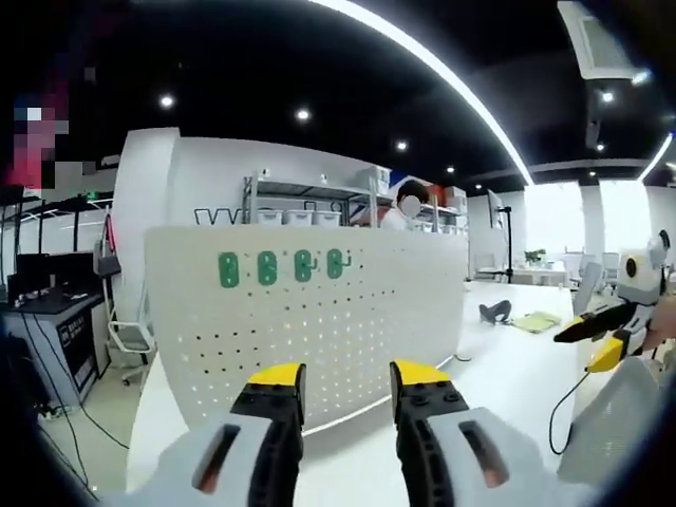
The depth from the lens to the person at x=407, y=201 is 162 centimetres.
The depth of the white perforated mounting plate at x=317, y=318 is 33 centimetres.
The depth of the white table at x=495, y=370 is 45 centimetres.
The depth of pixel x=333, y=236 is 34 centimetres.
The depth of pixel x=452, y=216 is 459 centimetres.
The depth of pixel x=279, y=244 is 29 centimetres.
